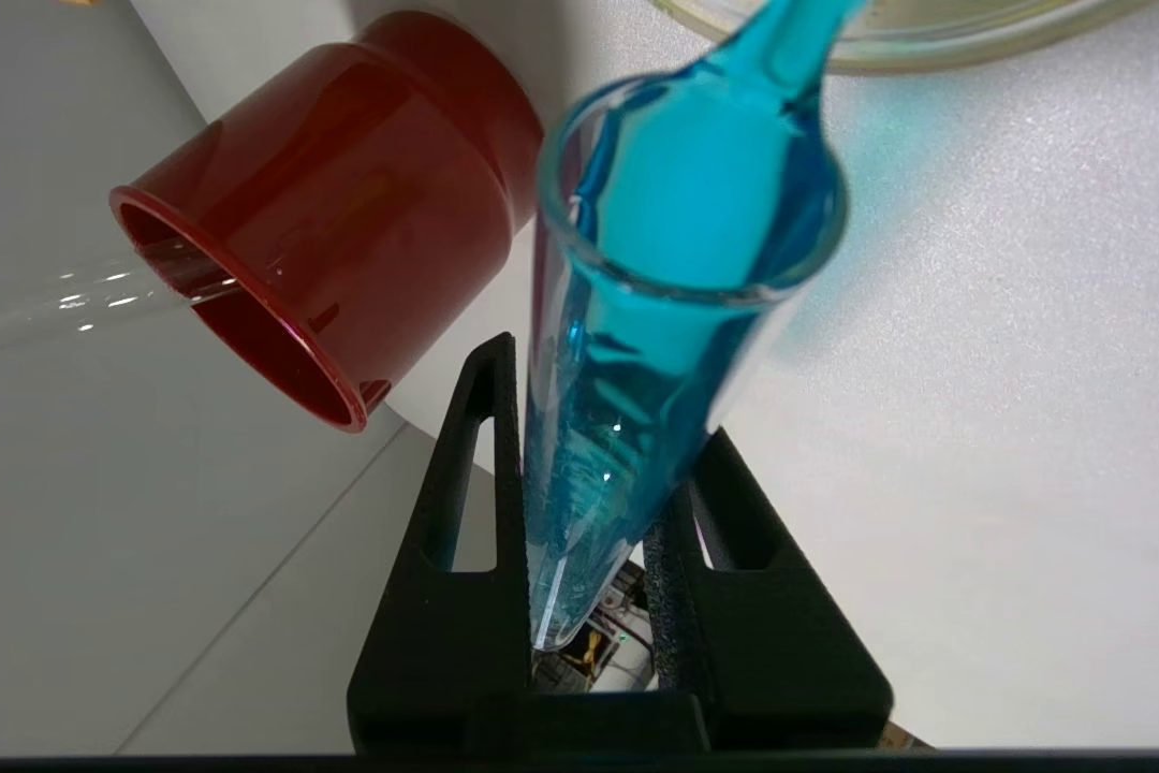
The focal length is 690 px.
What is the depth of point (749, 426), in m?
0.24
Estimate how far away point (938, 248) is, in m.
0.14
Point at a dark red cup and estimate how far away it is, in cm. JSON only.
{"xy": [351, 215], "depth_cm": 15.6}
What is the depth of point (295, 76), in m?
0.17
